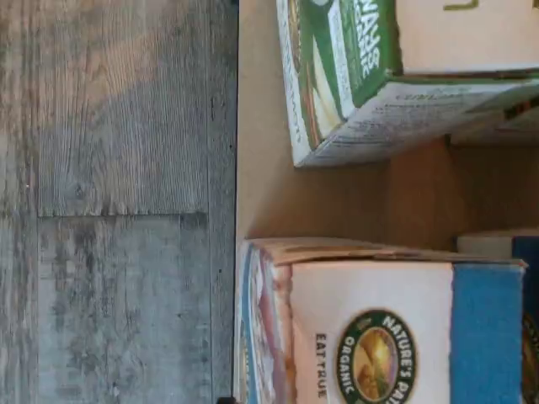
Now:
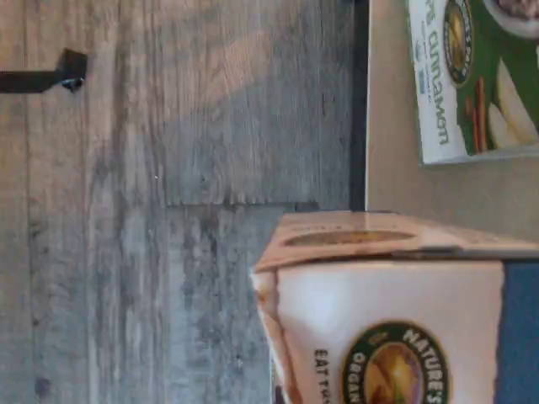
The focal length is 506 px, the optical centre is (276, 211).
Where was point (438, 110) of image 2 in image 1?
[293, 106]
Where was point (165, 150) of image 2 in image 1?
[38, 156]
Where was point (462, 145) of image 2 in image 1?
[307, 139]
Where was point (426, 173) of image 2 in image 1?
[300, 178]
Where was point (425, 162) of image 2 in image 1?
[295, 164]
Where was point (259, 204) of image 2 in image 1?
[142, 216]
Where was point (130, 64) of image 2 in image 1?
[5, 66]
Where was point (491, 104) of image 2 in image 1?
[314, 90]
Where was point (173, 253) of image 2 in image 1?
[43, 269]
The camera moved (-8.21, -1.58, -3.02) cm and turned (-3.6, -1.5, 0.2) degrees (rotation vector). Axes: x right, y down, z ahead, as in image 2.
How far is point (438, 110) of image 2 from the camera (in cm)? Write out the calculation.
In image 1: (293, 106)
Lens distortion: small
Without the rotation = (293, 106) rotated by (3.6, 1.5, -0.2) degrees = (306, 72)
Shift in x = 306 - 438 = -132 px
Pixels from centre = 306 - 276 = 30 px
Depth = (focal length * move right - pixels from centre * move ahead) / shift = (506 * (-8.21) - 30 * (-3.02)) / (-132) = (-4154.26 - (-90.6)) / (-132) = -4063.66 / (-132) = 30.8 cm
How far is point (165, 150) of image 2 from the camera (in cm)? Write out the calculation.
In image 1: (38, 156)
Lens distortion: small
Without the rotation = (38, 156) rotated by (3.6, 1.5, -0.2) degrees = (52, 125)
Shift in x = 52 - 165 = -113 px
Pixels from centre = 52 - 276 = -224 px
Depth = (focal length * move right - pixels from centre * move ahead) / shift = (506 * (-8.21) - (-224) * (-3.02)) / (-113) = (-4154.26 - 676.48) / (-113) = -4830.74 / (-113) = 42.7 cm
